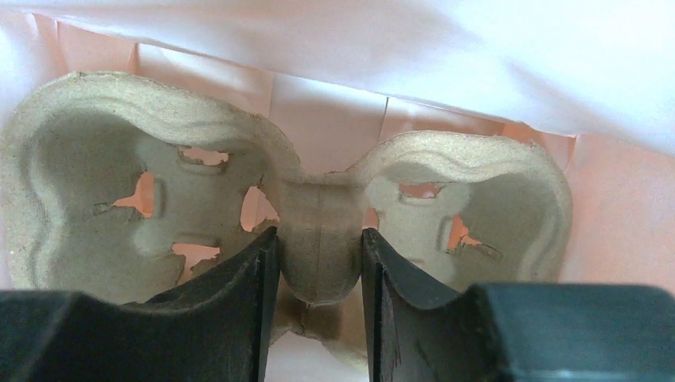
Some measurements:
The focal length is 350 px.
### please estimate depth for the spot at (82, 178)
Measure in cm. No need to be exact. Number only.
13

### please estimate depth for the spot at (245, 337)
Measure in cm. No need to be exact. Number only.
8

### please estimate depth for the spot at (548, 271)
Measure in cm. No need to be exact. Number only.
16

